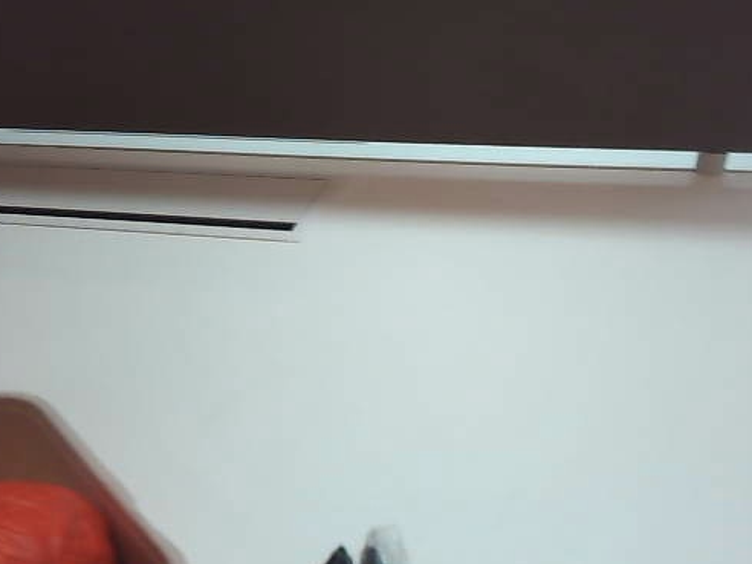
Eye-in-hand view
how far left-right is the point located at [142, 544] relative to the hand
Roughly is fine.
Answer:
9 centimetres left
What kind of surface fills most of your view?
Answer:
A plain, smooth, pale white surface fills most of the view.
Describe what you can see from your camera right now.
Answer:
Most of the view is a plain whitish surface, with a wide dark band across the top and a bright strip just beneath it. On the left there is a thin black line or slot, and in the lower-left corner a blurry brownish container-like shape with something red in it. Small dark and pale tips poke in at the bottom edge.
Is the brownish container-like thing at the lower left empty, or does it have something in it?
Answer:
It appears to have something red in it.
